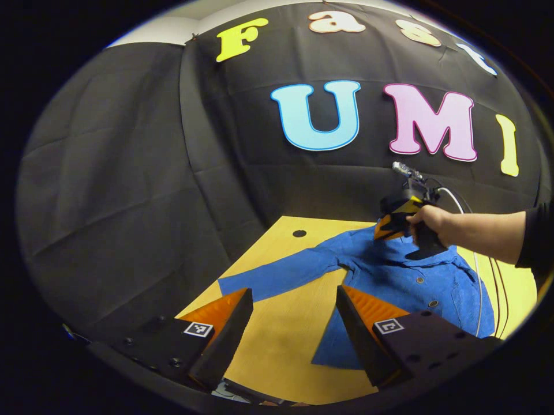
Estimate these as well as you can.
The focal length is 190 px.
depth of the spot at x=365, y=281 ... 37.6cm
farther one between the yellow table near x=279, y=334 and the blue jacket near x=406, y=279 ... the blue jacket
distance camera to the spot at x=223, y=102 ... 67.8cm
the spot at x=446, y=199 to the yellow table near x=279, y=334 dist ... 72.5cm
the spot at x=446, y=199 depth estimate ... 46.3cm
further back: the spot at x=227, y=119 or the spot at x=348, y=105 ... the spot at x=227, y=119
